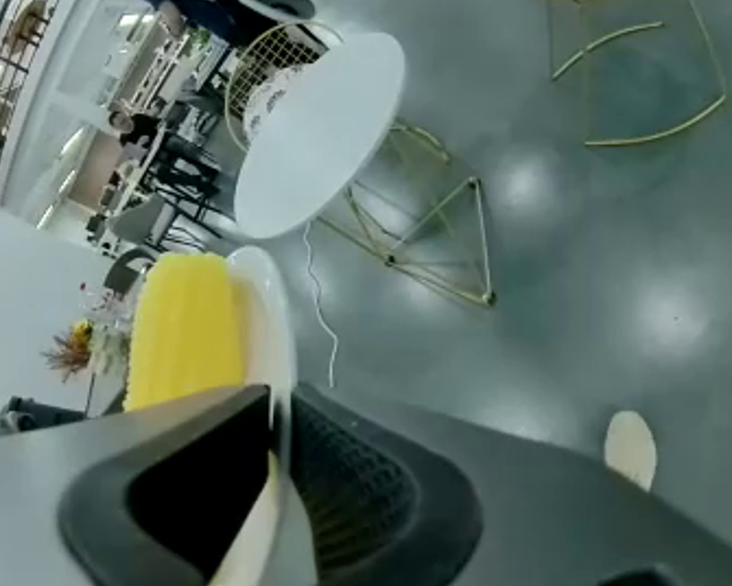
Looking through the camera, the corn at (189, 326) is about 0.4 feet away.
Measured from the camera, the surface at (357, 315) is 4.2 feet away.
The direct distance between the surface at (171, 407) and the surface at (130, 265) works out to 8.5 feet.
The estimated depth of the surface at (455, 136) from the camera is 3.9 feet.
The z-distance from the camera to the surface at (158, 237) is 7.3 feet.
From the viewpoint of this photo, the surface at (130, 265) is 6.7 feet away.
